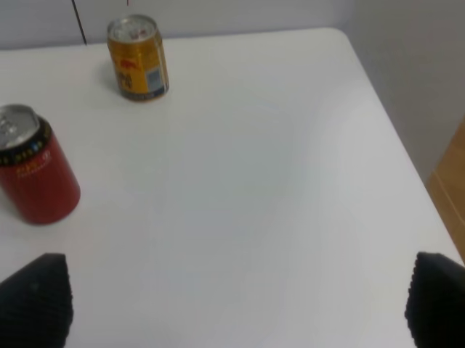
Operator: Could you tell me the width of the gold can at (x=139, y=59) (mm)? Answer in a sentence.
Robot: The estimated width of the gold can at (x=139, y=59) is 62 mm.
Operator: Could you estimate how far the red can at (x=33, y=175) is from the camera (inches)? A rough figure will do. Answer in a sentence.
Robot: The red can at (x=33, y=175) lies at roughly 15 in from the camera.
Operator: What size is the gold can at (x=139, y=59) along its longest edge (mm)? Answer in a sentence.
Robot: Measured along its longest side, the gold can at (x=139, y=59) is about 101 mm.
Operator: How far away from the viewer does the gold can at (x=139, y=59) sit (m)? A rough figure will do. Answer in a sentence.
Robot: Along the camera's viewing axis, the gold can at (x=139, y=59) is 0.52 m out.
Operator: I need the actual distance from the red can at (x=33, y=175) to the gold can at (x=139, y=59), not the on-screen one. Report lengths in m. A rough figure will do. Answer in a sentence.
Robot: The distance of the red can at (x=33, y=175) from the gold can at (x=139, y=59) is about 0.20 m.
